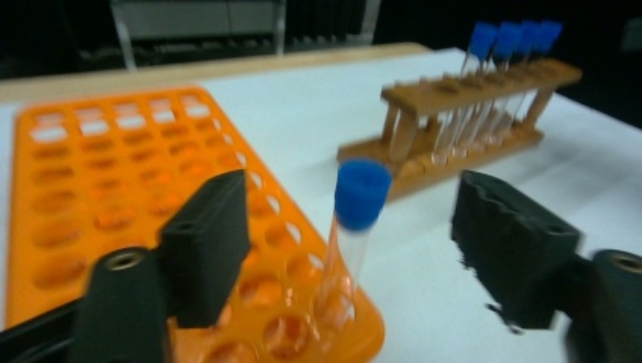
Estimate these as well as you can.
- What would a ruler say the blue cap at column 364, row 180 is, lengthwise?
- That's around 21 millimeters.
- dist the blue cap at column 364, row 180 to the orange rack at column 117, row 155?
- Roughly 166 millimeters.
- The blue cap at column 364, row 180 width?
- The blue cap at column 364, row 180: about 14 millimeters.
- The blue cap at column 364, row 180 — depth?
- Maybe 96 millimeters.
